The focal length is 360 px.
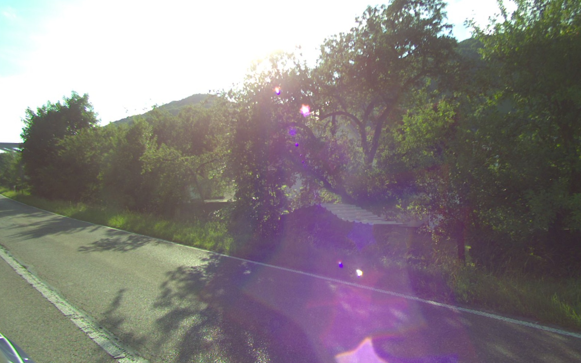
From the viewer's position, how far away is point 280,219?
1058 cm

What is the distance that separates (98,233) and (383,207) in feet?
27.5

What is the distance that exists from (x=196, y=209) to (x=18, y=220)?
285 inches

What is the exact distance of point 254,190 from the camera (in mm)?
10540

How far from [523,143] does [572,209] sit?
122 cm

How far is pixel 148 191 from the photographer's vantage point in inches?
705

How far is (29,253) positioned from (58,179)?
67.1ft

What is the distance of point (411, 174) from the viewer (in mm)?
11561

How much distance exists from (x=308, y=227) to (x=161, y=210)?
7514mm

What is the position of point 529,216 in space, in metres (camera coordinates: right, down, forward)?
(3.44, 0.49, 5.11)

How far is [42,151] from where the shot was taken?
29133 millimetres

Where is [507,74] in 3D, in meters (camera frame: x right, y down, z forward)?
(3.34, -1.59, 5.41)

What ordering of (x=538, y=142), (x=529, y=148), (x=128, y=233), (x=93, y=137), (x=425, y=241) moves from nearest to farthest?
(x=529, y=148), (x=538, y=142), (x=128, y=233), (x=425, y=241), (x=93, y=137)

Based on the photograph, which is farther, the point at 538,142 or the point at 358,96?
the point at 358,96

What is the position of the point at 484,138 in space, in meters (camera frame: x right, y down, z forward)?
(3.16, -0.68, 5.76)

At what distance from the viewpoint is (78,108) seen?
32.4 meters

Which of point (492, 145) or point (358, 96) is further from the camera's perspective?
point (358, 96)

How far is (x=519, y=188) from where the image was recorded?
5452mm

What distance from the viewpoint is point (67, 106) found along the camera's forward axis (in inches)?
1232

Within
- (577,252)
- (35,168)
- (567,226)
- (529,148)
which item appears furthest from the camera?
(35,168)

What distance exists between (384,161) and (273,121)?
3969 millimetres

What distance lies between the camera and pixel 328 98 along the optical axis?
11696 mm

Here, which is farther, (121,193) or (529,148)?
(121,193)
